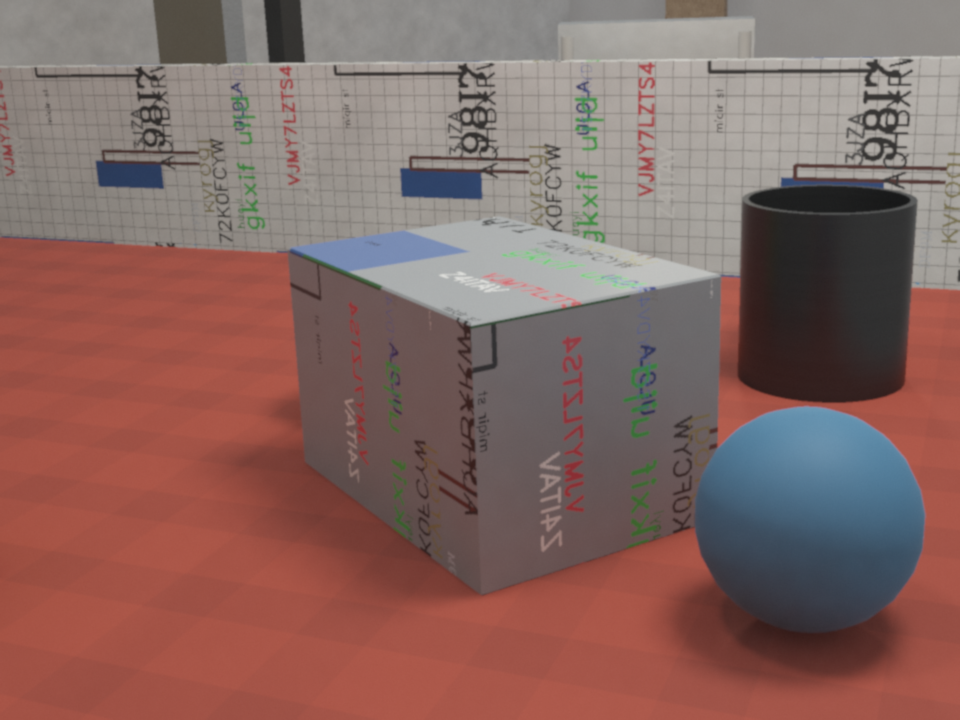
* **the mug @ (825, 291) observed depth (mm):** 552
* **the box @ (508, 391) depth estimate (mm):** 387
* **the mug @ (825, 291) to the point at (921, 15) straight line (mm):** 2942
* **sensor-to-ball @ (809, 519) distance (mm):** 339
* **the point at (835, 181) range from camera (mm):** 975
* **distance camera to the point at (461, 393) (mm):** 387
